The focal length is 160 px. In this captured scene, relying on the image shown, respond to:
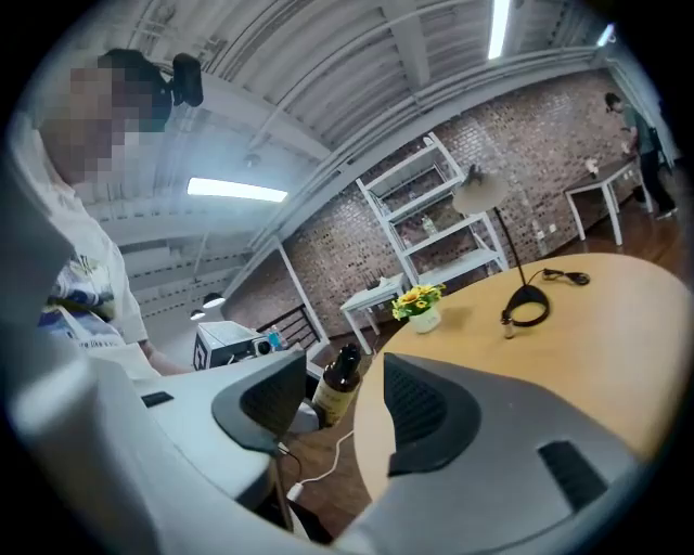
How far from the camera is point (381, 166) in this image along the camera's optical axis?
2.241 m

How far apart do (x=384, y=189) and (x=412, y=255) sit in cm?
102.2

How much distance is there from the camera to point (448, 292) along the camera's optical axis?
83.84 inches

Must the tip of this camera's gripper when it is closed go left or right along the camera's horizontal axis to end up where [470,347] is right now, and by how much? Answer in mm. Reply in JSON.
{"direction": "right", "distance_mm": 382}

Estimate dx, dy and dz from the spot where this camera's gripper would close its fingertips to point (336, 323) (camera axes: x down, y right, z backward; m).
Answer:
(1.019, -0.127, -3.150)

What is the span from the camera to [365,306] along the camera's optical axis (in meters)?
2.021

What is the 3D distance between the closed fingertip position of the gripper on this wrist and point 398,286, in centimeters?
176.0

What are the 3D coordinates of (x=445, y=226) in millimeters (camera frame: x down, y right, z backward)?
(-624, 1403, -2001)

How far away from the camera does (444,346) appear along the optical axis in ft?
1.521

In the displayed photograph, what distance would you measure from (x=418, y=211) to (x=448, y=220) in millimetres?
438

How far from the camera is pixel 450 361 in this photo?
1.264 feet

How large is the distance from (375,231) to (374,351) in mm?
1789

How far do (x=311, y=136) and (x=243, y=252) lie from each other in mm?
3493

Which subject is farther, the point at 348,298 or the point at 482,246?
the point at 348,298

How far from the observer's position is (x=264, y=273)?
409.6 cm

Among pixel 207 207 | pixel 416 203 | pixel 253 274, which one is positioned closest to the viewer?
pixel 416 203

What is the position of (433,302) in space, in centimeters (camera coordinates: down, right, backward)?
(12.7, 36.0, -60.1)

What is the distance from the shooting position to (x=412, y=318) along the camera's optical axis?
63.9 cm

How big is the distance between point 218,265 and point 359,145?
4277 millimetres

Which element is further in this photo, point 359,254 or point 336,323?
point 336,323

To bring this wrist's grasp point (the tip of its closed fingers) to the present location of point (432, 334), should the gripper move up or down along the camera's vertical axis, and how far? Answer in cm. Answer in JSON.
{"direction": "down", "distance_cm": 19.4}

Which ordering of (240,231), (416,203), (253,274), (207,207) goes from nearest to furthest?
(416,203) < (207,207) < (240,231) < (253,274)

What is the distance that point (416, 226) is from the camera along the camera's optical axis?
2184mm

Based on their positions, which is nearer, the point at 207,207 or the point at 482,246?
the point at 482,246

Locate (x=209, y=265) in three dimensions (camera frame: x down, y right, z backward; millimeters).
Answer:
(-159, -3436, -3536)

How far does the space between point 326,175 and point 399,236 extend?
57.87 inches

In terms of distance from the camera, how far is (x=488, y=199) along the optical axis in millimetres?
320
